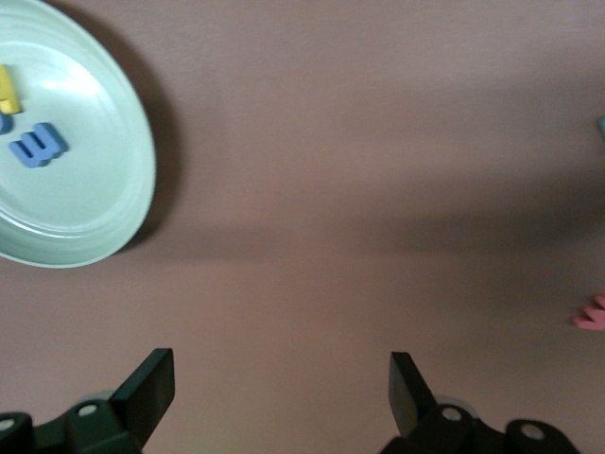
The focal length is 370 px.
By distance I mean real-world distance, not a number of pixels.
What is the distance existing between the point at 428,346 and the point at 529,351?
98 mm

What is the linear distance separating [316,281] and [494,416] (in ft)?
0.826

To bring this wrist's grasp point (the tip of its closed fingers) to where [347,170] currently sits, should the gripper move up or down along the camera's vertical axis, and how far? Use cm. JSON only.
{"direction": "up", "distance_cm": 11.0}

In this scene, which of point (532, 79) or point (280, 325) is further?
point (280, 325)

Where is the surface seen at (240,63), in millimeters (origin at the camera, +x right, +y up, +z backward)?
(-46, 120, -261)

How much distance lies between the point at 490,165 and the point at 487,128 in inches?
1.16

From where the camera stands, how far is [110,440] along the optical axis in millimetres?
85

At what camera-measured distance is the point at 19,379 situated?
1.285 feet

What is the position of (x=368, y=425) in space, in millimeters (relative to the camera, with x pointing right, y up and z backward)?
(68, -212, -398)

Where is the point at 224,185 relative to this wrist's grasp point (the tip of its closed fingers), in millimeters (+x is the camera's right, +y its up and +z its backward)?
(-55, 99, -132)

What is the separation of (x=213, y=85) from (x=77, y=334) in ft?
0.923

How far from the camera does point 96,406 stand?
10.6cm

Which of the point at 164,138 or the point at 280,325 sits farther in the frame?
the point at 280,325

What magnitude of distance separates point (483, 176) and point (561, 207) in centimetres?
7.2

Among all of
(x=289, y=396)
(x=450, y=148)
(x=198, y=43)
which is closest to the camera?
(x=198, y=43)

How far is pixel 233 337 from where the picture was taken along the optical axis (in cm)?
35.7

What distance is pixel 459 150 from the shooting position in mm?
280

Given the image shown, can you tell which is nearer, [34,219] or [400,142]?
[400,142]

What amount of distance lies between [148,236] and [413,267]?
23.2 centimetres

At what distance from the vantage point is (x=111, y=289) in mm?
341

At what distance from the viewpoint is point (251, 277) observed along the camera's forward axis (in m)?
0.330

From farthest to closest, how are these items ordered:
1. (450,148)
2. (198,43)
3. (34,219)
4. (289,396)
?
(289,396) → (34,219) → (450,148) → (198,43)

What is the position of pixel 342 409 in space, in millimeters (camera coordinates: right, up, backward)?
(40, -190, -389)

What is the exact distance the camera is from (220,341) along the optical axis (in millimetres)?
360

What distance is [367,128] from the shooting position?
0.276m

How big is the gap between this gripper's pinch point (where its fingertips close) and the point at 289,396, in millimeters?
248

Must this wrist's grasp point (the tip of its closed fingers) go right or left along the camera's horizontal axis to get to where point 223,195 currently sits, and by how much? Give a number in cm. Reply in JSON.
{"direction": "left", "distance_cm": 5.7}
